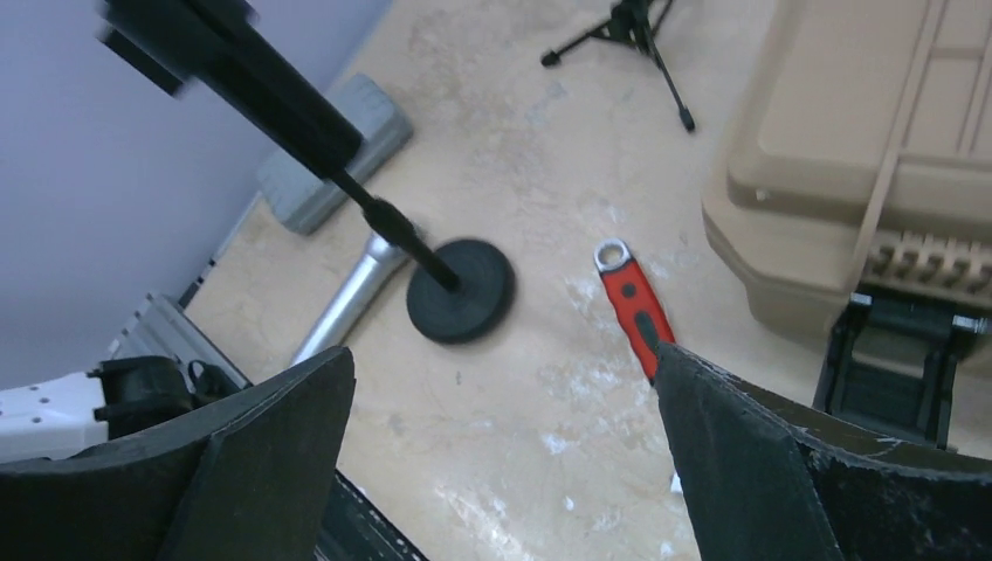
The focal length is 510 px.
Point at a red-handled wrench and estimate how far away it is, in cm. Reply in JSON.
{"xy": [632, 297], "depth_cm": 42.0}
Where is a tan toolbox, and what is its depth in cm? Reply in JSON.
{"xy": [848, 192], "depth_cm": 19.1}
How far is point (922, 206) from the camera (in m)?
0.180
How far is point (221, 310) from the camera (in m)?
0.662
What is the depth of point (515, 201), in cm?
52.3
